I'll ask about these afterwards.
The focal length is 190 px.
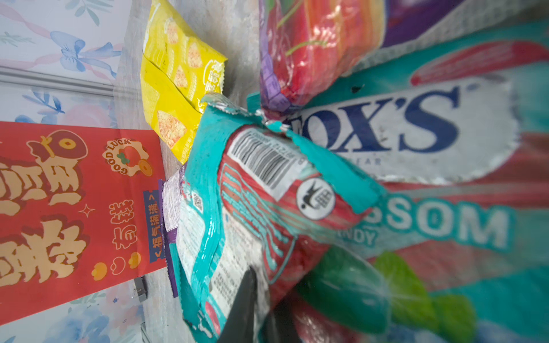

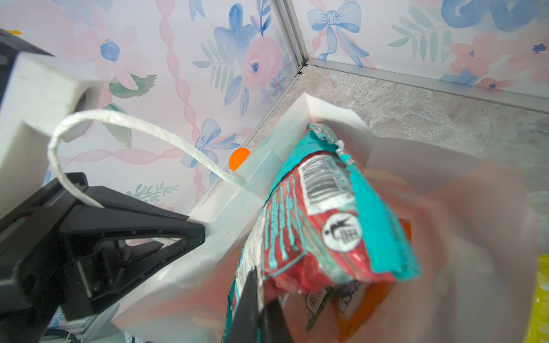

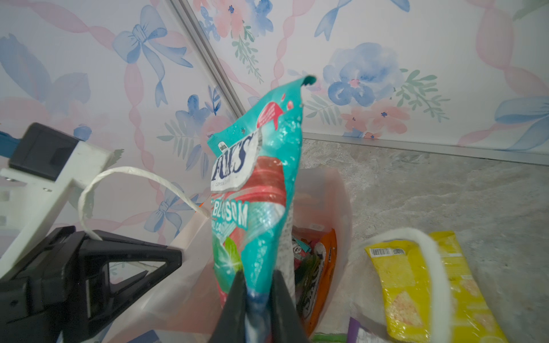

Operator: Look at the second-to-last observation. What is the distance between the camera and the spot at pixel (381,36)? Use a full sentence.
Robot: The z-distance from the camera to the spot at pixel (381,36) is 39.7 centimetres.
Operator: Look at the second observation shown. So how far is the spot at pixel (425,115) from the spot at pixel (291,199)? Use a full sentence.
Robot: As the crow flies, the spot at pixel (425,115) to the spot at pixel (291,199) is 41.2 centimetres.
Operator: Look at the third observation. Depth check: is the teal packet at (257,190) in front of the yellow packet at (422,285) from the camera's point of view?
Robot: yes
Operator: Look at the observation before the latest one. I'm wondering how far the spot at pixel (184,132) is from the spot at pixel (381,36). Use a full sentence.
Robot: The real-world distance between the spot at pixel (381,36) and the spot at pixel (184,132) is approximately 48.3 centimetres.
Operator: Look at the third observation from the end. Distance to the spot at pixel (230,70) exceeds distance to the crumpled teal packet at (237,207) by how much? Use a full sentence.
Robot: Depth-wise, the spot at pixel (230,70) exceeds the crumpled teal packet at (237,207) by 7.7 centimetres.
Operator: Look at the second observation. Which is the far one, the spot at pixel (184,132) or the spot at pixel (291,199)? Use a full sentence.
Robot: Of the spot at pixel (184,132) and the spot at pixel (291,199), the camera is farther from the spot at pixel (184,132).
